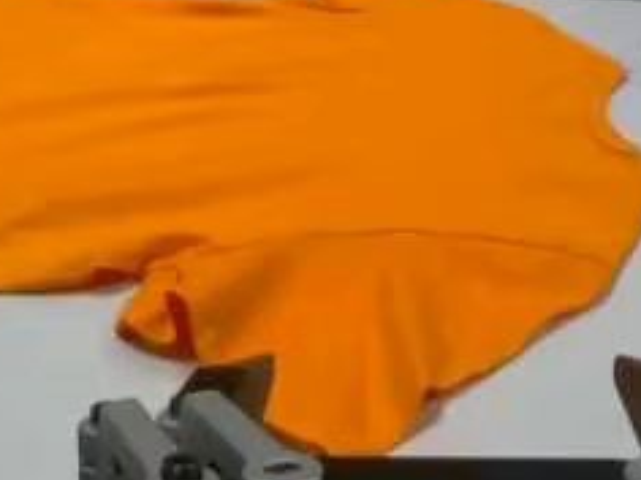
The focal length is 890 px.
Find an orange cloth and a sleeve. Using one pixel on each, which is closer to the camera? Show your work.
Orange cloth: pixel (335, 158), depth ≈ 46.6 cm
Sleeve: pixel (384, 313), depth ≈ 34.0 cm
Depths: 34.0 < 46.6
Closer to the camera: sleeve
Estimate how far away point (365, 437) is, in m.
0.284
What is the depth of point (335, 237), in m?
0.389
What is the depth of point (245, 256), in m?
0.357
